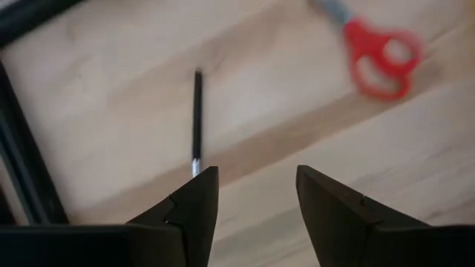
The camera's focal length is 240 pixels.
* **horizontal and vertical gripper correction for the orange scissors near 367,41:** Right: 100 millimeters, then up: 62 millimeters.
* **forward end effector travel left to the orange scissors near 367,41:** 124 millimeters.
